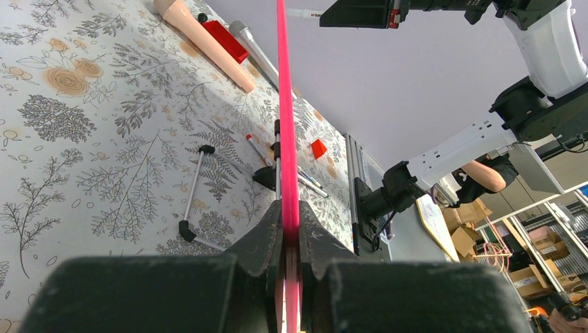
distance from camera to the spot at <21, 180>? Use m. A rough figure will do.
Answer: 0.25 m.
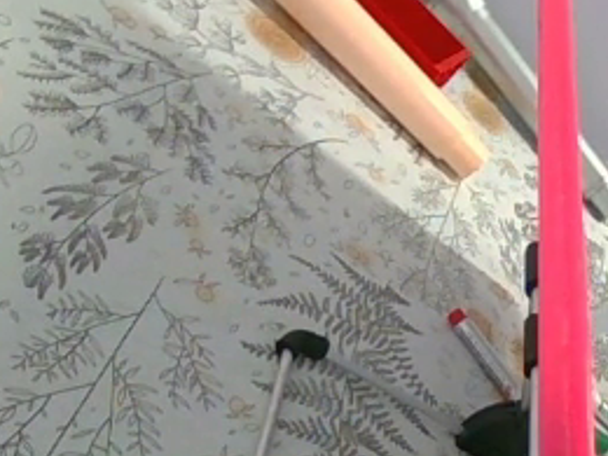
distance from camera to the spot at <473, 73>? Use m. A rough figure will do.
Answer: 0.78 m.
